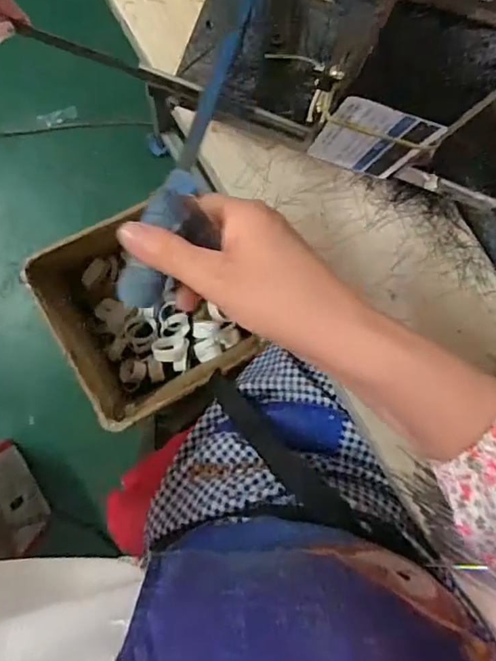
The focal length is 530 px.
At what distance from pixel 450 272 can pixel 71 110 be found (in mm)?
870

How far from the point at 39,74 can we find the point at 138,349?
570 millimetres

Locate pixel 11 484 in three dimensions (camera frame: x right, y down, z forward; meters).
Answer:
(-0.404, 0.253, 0.955)

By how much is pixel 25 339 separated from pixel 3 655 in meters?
0.935

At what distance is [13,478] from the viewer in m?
0.970

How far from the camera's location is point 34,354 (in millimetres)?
1108

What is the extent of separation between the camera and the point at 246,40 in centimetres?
33.8

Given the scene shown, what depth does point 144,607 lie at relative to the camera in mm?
254

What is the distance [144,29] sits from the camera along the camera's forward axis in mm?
386

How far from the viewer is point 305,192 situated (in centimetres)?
41.6

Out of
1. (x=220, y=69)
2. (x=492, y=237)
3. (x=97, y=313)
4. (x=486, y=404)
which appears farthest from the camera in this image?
(x=97, y=313)

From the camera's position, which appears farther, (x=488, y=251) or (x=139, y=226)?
(x=488, y=251)

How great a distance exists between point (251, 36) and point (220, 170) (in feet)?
0.338

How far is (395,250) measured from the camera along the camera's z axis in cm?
42.4

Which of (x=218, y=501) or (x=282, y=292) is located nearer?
(x=282, y=292)

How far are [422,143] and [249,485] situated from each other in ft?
1.032

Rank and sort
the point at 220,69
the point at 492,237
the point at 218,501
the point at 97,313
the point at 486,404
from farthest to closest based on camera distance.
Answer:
the point at 97,313 → the point at 218,501 → the point at 492,237 → the point at 220,69 → the point at 486,404

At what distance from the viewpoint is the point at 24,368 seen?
110.9 cm

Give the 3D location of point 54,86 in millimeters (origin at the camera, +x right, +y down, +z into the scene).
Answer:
(-384, -486, 983)

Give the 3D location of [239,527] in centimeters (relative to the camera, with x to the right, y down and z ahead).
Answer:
(-0.7, 14.2, 42.5)

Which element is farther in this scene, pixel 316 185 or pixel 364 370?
pixel 316 185

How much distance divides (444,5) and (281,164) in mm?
245

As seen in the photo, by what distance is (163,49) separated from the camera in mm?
385
